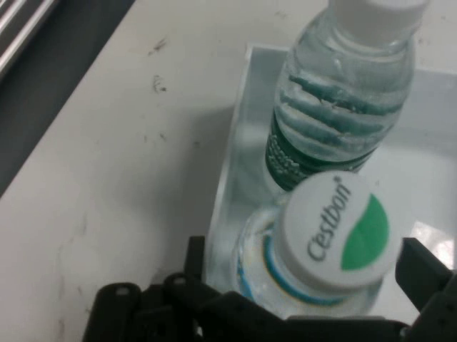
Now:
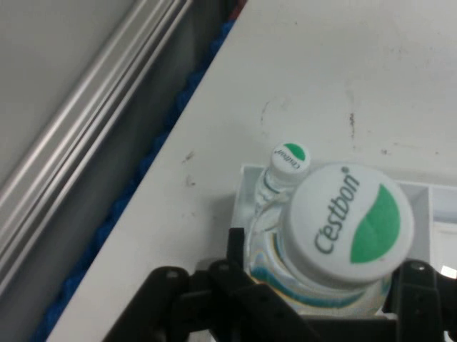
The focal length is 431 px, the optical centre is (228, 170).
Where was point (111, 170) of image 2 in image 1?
[52, 80]
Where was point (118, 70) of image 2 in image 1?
out of view
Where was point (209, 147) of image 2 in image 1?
[191, 34]
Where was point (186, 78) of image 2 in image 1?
out of view
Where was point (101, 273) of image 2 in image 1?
[6, 225]
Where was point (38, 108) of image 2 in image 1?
out of view
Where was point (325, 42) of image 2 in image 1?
out of view
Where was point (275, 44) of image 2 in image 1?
out of view
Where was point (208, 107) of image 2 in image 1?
out of view
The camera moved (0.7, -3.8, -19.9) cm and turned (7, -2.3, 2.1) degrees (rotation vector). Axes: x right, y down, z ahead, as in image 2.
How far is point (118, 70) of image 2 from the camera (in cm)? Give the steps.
Same point in image 1: out of view, so can't triangulate
Estimated depth ≈ 69.3 cm
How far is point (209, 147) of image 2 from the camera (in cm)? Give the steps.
Same point in image 1: (191, 34)
Lens distortion: small
With the camera's turn undone = (191, 34) rotated by (-7, 2.3, -2.1) degrees = (205, 91)
Shift in y = 91 - 147 = -56 px
Pixels from centre = 91 - 170 = -79 px
Depth = (focal length * move down - pixels from centre * move ahead) / shift = (431 * (-3.8) - (-79) * (-19.9)) / (-56) = (-1637.8 - 1572.1) / (-56) = -3209.9 / (-56) = 57.3 cm
